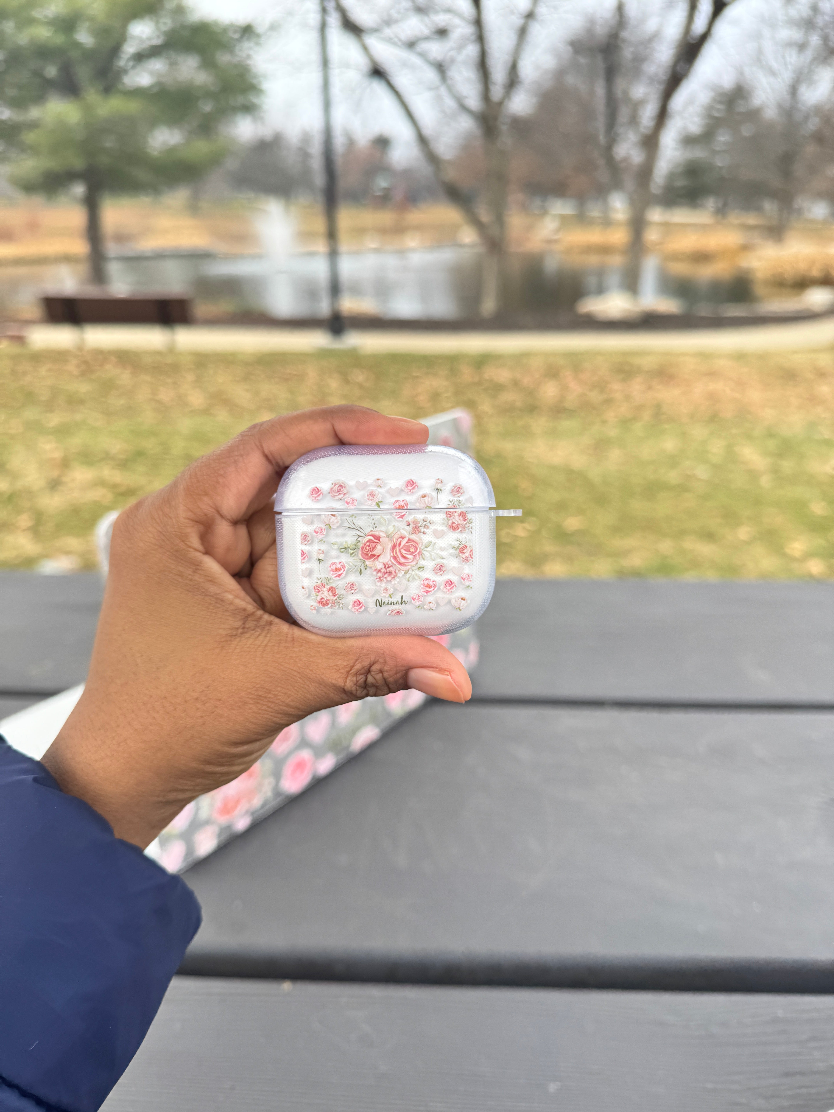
the floral patterned box camera range ... 0.324 metres.
the floral airpods case @ x=386, y=540 observed depth ... 0.246 metres.
depth reading for the spot at x=55, y=878 ... 0.224 metres.
nearer item, the spot at x=321, y=439 vs the spot at x=671, y=776 ... The spot at x=321, y=439.
